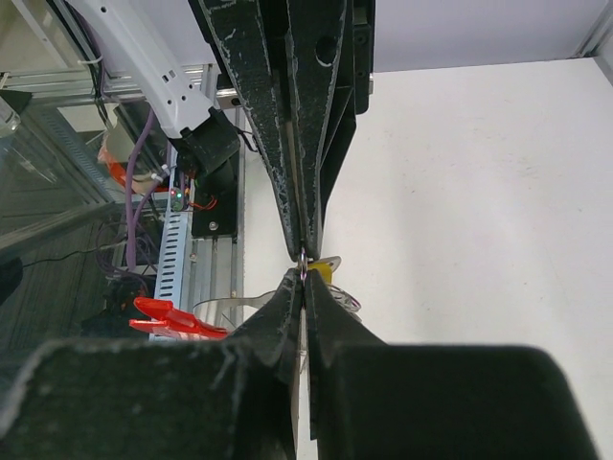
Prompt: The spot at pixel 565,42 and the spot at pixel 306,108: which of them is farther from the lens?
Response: spot at pixel 565,42

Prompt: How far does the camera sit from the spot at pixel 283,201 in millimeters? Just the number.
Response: 148

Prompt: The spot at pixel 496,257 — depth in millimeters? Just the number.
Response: 541

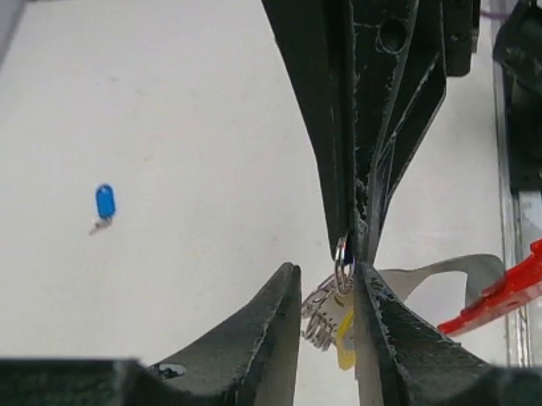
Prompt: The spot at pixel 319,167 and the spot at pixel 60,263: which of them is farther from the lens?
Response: spot at pixel 60,263

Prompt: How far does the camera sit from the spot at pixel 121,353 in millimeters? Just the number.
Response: 567

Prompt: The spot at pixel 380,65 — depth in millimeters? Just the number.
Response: 146

